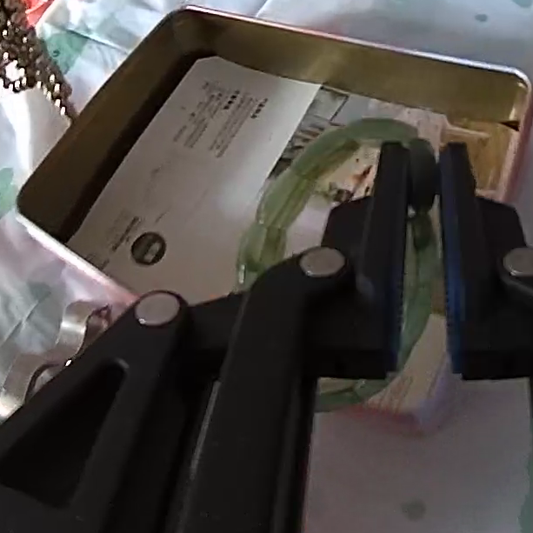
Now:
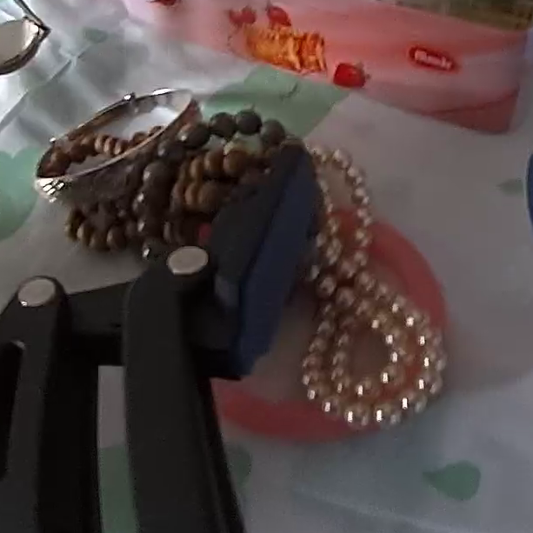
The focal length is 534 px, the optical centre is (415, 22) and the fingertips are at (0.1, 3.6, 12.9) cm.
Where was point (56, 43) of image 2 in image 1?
[6, 298]
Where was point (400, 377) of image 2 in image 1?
out of view
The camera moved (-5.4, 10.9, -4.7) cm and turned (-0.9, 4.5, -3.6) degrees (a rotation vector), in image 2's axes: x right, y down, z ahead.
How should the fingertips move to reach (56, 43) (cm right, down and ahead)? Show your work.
Match in image 1: (6, 298)
Lens distortion: too large to triangulate
Depth by eye ≈ 21.0 cm
Right of the camera ≈ -17.0 cm
Down from the camera ≈ 1.0 cm
Offset = (right, down, depth) − fingertips = (-17.0, 1.0, 21.0) − (0.1, 3.6, 12.9) = (-17.1, -2.6, 8.1) cm
If I closed now, would that point be between the fingertips? no
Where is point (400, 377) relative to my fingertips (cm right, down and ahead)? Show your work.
Match in image 1: out of view, so can't triangulate
Depth by eye ≈ 11.0 cm
Right of the camera ≈ -0.4 cm
Down from the camera ≈ 8.7 cm
Offset = (right, down, depth) − fingertips = (-0.4, 8.7, 11.0) − (0.1, 3.6, 12.9) = (-0.5, 5.1, -1.9) cm
If I closed now, would that point be between the fingertips? no
